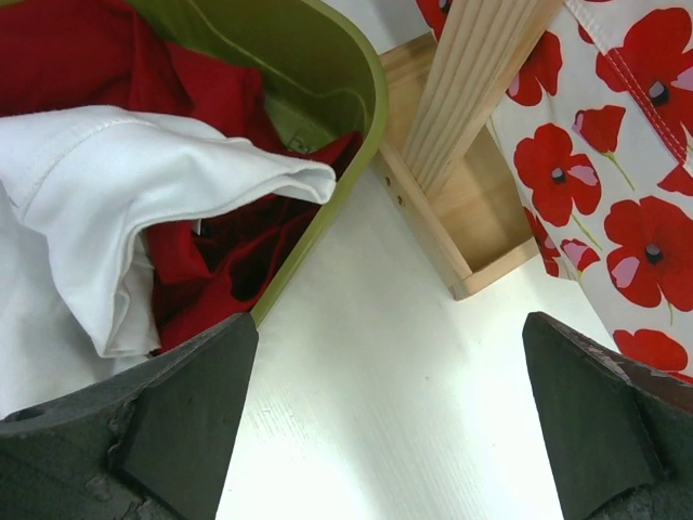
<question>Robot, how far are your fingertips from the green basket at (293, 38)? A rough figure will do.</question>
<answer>29 centimeters</answer>
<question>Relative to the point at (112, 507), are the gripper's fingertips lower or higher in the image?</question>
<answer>higher</answer>
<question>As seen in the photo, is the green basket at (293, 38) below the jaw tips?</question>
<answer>no</answer>
